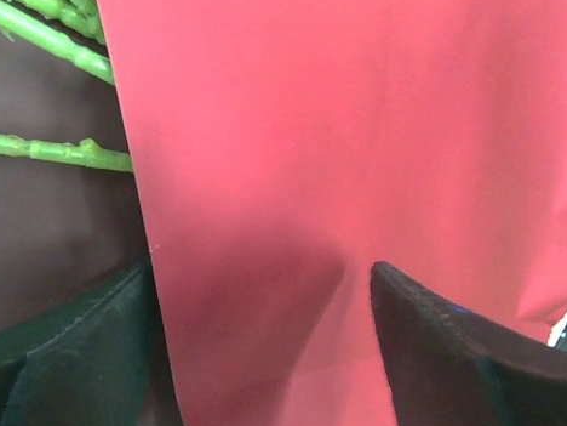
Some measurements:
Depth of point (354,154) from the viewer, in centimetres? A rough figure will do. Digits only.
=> 16
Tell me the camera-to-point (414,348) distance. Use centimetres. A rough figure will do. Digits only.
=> 11
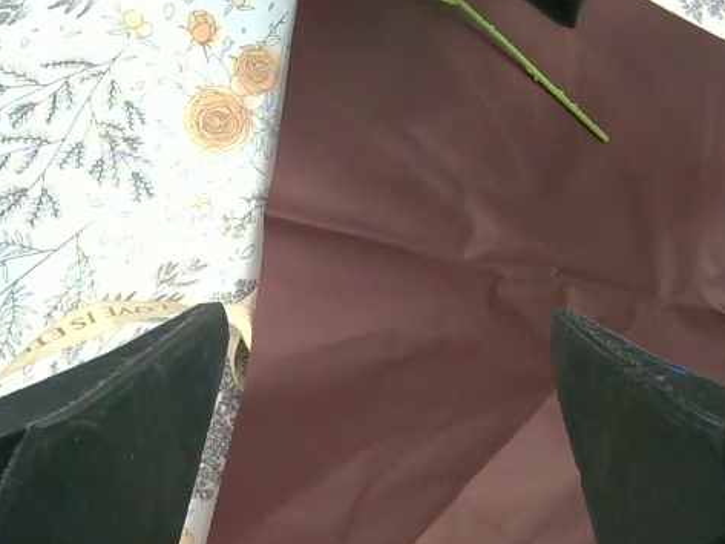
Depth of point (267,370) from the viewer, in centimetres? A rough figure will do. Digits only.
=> 34
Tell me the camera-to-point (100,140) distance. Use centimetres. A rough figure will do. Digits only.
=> 33
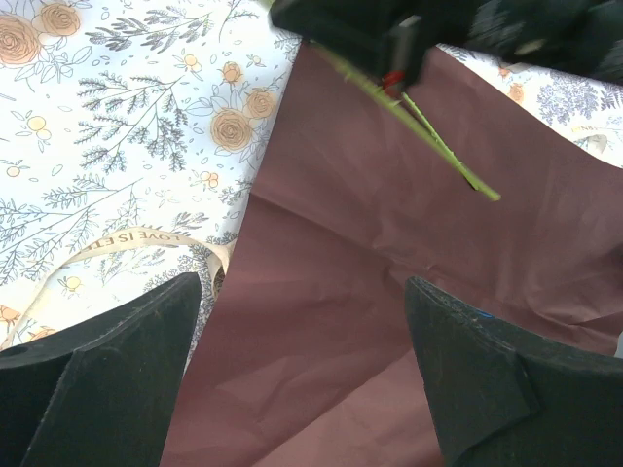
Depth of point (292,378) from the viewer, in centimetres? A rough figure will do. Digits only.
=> 37
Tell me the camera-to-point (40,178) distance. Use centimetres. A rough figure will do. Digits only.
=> 30
